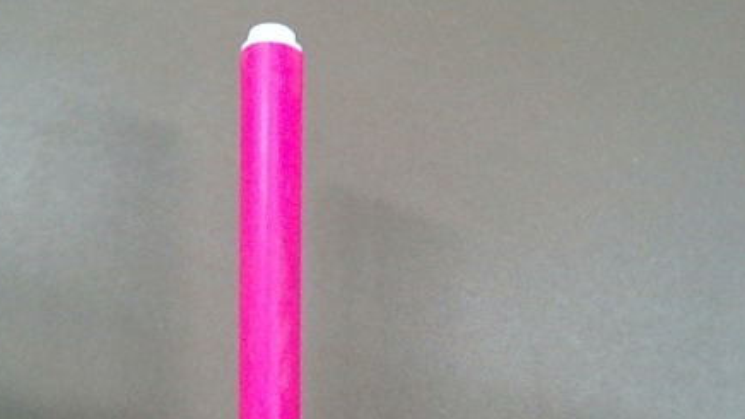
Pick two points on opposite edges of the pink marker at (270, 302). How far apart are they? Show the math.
Physical size ≈ 1.4 cm
Edge pixels: (240, 302), (300, 303)
Size in pixels = √((300 − 240)² + (303 − 302)²) = 60 px
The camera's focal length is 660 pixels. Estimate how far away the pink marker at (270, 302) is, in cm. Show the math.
Distance = focal length × physical size / size in pixels = 660 × 1.4 / 60 = 15.4 cm
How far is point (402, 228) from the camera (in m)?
0.257
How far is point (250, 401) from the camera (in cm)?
15.0
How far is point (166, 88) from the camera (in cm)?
25.9
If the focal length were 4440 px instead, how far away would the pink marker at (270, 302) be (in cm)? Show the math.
Distance = focal length × physical size / size in pixels = 4440 × 1.4 / 60 = 103.6 cm
